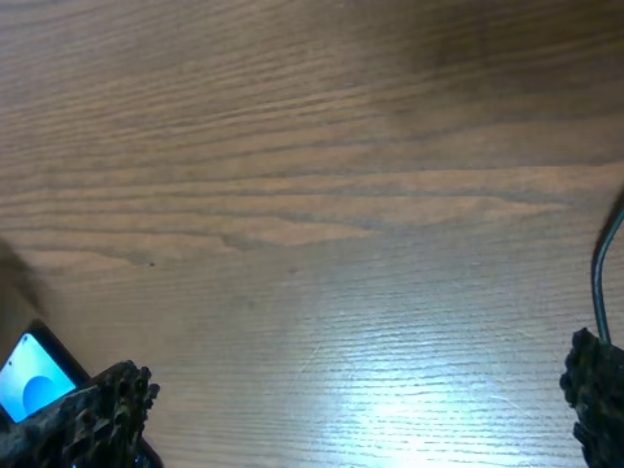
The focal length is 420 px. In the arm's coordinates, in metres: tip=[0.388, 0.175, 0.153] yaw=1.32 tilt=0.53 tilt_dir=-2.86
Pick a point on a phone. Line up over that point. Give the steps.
Phone: pixel (40, 375)
Going straight down, the gripper lands at: (417, 297)
Offset right in the picture: about -0.285 m
Offset up in the picture: about -0.072 m
Picture right, in the arm's axes = (cos(yaw), sin(yaw)) = (cos(1.32), sin(1.32)) = (0.248, 0.969)
Picture up, in the arm's axes = (-sin(yaw), cos(yaw)) = (-0.969, 0.248)
Move = offset right * picture right + offset up * picture up = -0.285 * (0.248, 0.969) + (-0.072) * (-0.969, 0.248) = (-0.001, -0.294) m
Target = tip + move = (0.388, 0.175) + (-0.001, -0.294) = (0.387, -0.119) m
Distance to move = sqrt((-0.001)^2 + (-0.294)^2) = 0.294 m
Lined up to begin with (within 0.02 m)? 0.294 >= 0.02, so no
